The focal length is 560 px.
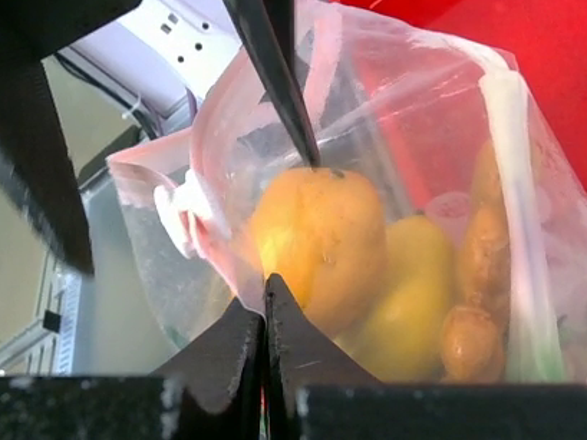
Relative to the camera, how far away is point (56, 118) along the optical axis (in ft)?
0.54

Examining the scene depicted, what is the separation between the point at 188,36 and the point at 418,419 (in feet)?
1.55

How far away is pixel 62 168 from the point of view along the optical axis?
152 mm

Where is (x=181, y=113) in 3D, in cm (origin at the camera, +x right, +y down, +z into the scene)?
(-16.6, -15.7, 82.7)

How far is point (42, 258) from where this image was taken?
936mm

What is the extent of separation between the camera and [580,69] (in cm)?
45.2

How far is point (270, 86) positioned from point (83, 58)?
27.72 inches

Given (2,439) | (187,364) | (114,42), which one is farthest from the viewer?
(114,42)

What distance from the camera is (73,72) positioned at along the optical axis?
0.76 metres

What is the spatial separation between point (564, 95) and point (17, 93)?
1.380 ft

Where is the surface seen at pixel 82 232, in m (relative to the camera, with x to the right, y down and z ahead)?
(-0.055, 0.003, 0.144)

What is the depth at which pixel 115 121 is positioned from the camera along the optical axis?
86.7 centimetres

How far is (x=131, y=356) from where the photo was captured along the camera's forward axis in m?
0.64

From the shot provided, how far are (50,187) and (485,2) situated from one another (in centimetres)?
52.4

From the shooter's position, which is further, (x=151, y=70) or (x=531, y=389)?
(x=151, y=70)

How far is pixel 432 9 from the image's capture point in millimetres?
597

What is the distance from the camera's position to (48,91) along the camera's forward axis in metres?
0.17

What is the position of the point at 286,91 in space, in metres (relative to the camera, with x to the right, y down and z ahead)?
(-0.002, -0.033, 0.146)

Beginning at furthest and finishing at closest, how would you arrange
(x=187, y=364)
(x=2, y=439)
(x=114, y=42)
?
(x=114, y=42) → (x=187, y=364) → (x=2, y=439)

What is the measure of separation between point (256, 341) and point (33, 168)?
0.07 m

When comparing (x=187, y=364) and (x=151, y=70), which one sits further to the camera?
(x=151, y=70)

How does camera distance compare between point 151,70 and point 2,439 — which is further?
point 151,70

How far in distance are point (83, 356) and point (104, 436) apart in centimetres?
73.1
